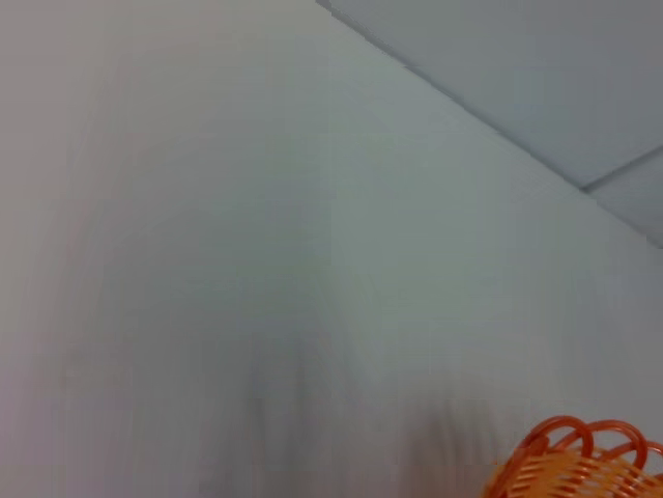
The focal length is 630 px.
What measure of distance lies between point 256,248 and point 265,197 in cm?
2.8

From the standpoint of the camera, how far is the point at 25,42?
0.733 ft

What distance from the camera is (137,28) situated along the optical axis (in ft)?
0.86

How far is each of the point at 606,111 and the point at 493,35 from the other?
0.432 feet

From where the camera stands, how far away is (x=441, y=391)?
297 millimetres

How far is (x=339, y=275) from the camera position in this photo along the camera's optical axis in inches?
11.08

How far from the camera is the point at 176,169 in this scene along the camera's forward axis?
24.4 cm

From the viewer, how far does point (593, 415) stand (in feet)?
1.27

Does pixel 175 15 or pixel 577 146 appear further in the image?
pixel 577 146

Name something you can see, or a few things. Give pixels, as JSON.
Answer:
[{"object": "basket", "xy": [580, 463]}]

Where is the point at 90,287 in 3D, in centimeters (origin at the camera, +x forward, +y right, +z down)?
(20.0, -7.4, 1.1)

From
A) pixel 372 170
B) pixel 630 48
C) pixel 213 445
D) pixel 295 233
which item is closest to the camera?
pixel 213 445

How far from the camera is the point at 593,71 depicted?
0.44 m

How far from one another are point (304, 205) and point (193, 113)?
0.204 feet

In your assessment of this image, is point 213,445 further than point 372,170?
No

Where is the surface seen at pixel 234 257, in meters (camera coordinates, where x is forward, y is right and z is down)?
(0.244, -0.035, 0.002)

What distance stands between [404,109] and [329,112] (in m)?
0.08

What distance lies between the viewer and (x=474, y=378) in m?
0.32
